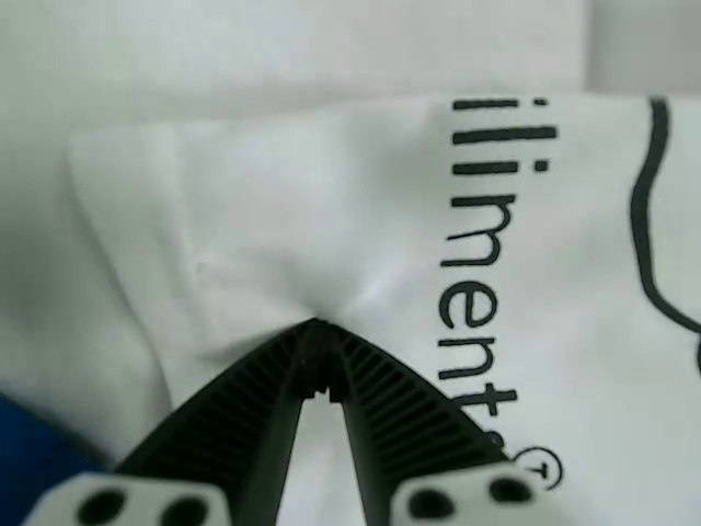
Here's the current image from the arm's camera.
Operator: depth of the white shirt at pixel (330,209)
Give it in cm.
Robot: 12.9 cm
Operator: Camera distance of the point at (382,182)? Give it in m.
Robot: 0.132 m
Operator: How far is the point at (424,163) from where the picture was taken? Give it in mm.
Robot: 132 mm
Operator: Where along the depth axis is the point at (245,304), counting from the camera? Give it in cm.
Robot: 13.5 cm
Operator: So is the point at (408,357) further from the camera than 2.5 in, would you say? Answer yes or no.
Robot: yes
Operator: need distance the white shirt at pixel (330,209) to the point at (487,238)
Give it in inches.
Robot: 1.8 in
